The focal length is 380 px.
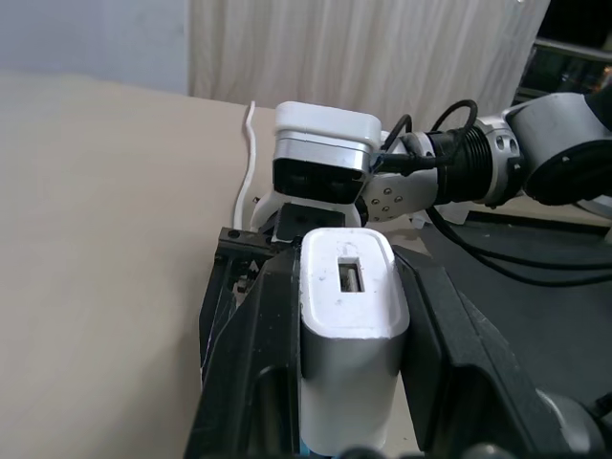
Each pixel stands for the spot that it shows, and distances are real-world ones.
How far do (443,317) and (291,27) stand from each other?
1522 mm

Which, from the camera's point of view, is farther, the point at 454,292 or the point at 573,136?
the point at 573,136

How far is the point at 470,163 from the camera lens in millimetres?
262

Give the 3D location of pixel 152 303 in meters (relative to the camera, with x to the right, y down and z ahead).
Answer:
(-0.091, 0.043, 0.222)

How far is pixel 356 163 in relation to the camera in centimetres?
16.5

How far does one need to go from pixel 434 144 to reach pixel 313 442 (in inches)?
8.95

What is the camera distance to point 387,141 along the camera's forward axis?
0.263 meters

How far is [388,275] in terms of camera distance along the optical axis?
0.084 metres

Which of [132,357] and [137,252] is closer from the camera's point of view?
[132,357]

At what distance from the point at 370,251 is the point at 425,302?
24 millimetres

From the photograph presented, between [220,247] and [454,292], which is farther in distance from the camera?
[220,247]

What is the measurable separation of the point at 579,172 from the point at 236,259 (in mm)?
230

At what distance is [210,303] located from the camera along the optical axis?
181 millimetres

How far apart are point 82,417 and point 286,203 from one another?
5.14 inches

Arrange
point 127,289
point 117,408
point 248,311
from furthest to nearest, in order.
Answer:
point 127,289, point 117,408, point 248,311

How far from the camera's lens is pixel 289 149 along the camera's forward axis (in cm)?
16.6

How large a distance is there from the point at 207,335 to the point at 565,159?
246 millimetres

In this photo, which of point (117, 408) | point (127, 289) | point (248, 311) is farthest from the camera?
point (127, 289)

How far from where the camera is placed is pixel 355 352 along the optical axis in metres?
0.072

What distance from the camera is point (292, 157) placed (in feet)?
0.541

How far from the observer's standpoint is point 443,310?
0.220ft

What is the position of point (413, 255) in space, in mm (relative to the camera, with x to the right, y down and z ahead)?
(25, 6, 89)

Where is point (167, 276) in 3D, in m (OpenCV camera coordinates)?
(-0.089, 0.030, 0.243)
